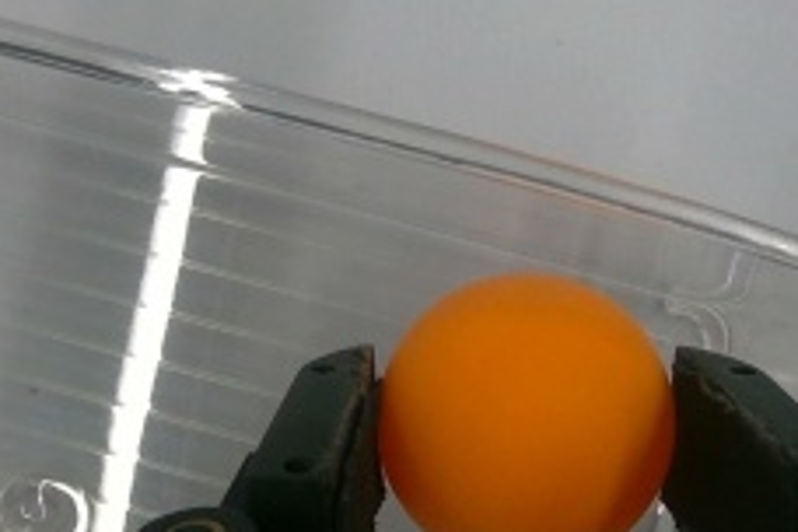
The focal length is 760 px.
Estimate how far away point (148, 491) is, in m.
0.161
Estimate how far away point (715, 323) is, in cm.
15.8
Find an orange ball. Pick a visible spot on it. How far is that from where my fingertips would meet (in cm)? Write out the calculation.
Where the fingertips would meet: at (523, 411), depth ~ 11.4 cm
Orange ball: at (526, 404), depth ~ 7.9 cm
Forward = object depth - fingertip depth = 7.9 - 11.4 = -3.5 cm
Right of the fingertips ~ -0.2 cm
Down from the fingertips ~ -0.3 cm
Total distance = sqrt(forward**2 + right**2 + down**2) = sqrt((-3.5)**2 + (-0.2)**2 + (-0.3)**2) = 3.5 cm
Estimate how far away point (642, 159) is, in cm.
15.3
